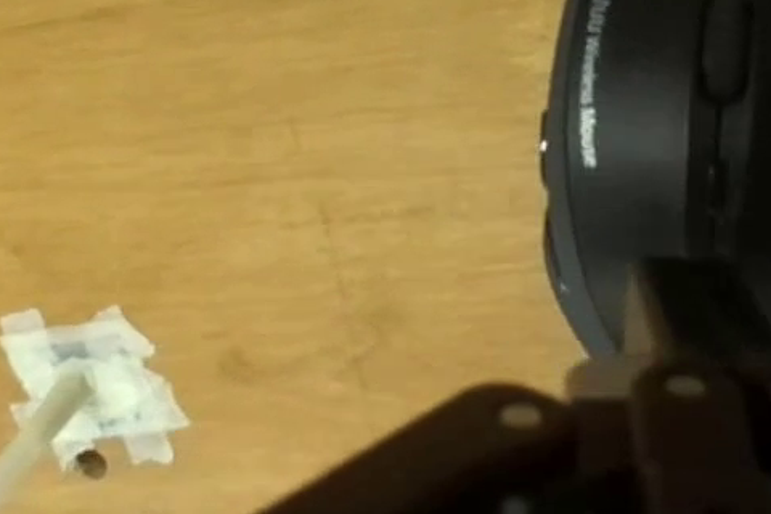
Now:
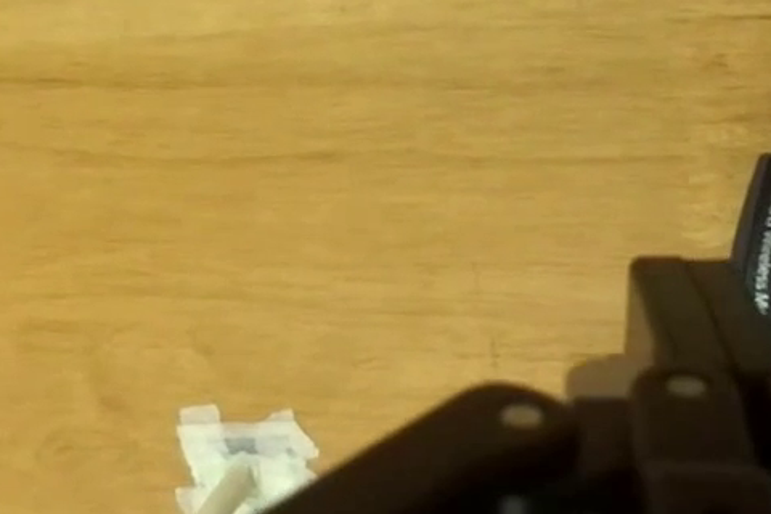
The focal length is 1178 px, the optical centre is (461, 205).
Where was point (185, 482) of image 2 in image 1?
[18, 397]
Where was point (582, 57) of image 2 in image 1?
out of view
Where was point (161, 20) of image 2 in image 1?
out of view
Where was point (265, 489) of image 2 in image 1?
[105, 396]
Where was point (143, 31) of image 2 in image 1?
out of view
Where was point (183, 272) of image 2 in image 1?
out of view
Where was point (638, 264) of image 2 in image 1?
moved
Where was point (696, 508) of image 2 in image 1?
on the gripper
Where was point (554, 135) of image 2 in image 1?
out of view
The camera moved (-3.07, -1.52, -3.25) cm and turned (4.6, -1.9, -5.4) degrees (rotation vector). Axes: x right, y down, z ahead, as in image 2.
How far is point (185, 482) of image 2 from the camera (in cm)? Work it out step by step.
Match in image 1: (18, 397)
Lens distortion: small
With the camera's turn undone = (18, 397) rotated by (-4.6, 1.9, 5.4) degrees = (35, 451)
Parallax in x = 35 − 185 = -150 px
Pixels from centre = 35 − 461 = -426 px
Depth = (focal length × move right − pixels from centre × move ahead) ÷ parallax = (1178 × (-3.07) − (-426) × (-3.25)) ÷ (-150) = (-3616.46 − 1384.5) ÷ (-150) = -5000.96 ÷ (-150) = 33.3 cm
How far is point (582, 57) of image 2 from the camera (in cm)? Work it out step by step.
Match in image 1: out of view, so can't triangulate
Depth by eye ≈ 26.4 cm
